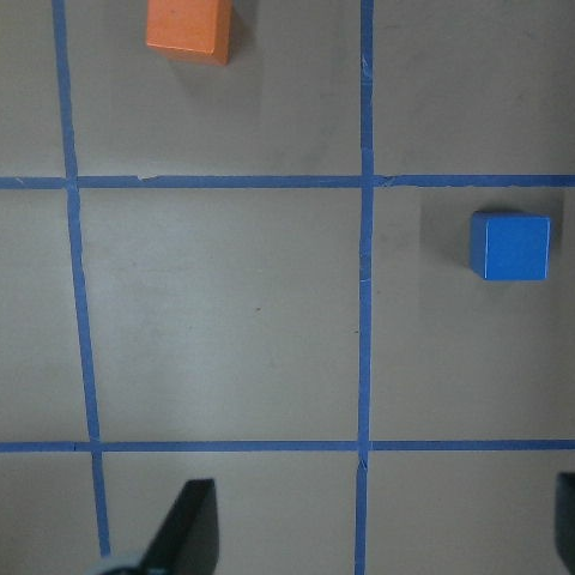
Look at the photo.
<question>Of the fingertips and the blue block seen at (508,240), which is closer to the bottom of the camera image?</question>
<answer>the fingertips</answer>
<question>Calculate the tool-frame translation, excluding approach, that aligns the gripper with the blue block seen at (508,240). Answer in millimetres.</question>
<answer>right by 113; up by 67</answer>
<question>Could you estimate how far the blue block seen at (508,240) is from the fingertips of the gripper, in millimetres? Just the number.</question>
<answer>303</answer>
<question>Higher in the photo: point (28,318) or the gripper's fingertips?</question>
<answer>point (28,318)</answer>
